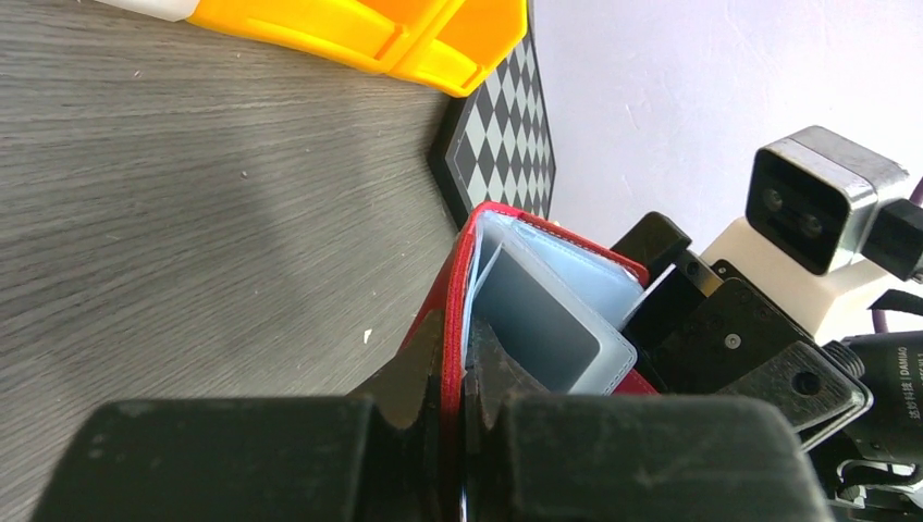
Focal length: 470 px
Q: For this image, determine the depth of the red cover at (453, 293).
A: roughly 11.6 centimeters
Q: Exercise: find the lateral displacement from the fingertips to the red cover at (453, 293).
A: right 0.1 centimeters
